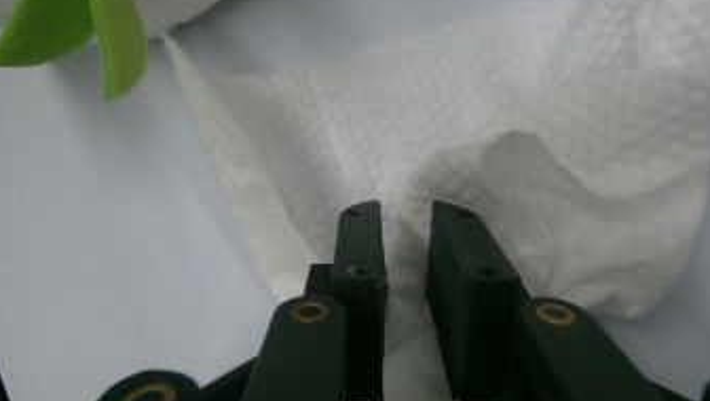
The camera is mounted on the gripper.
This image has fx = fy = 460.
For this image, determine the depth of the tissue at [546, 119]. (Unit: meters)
The tissue at [546, 119] sits about 0.083 m away.
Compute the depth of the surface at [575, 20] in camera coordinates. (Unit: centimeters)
Approximately 11.8 cm.
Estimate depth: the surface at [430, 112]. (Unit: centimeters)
I'd estimate 12.4 cm.
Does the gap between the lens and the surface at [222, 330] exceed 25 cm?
No.
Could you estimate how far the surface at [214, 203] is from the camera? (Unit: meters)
Its depth is about 0.131 m.
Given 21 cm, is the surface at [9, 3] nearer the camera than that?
Yes.
